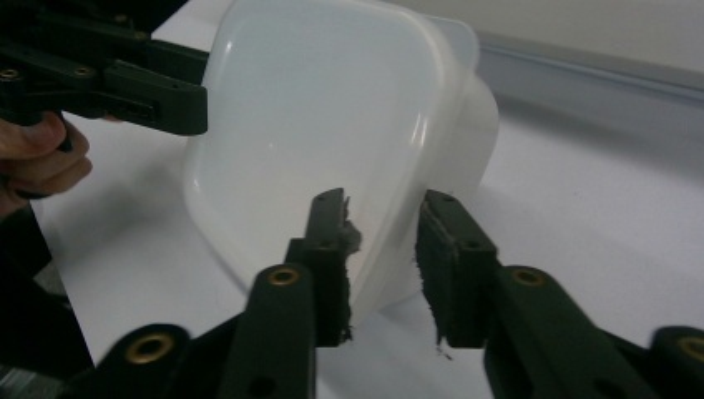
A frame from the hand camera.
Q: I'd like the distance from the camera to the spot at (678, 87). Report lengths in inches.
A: Approximately 6.7 inches.
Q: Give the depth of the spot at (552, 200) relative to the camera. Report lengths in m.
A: Maybe 0.172 meters.
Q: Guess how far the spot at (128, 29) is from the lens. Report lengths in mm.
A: 193 millimeters or so.
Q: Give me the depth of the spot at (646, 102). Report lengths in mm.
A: Maybe 178 millimeters.
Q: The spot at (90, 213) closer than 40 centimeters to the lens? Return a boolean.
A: true
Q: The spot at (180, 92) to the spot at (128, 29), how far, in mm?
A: The distance is about 79 millimeters.
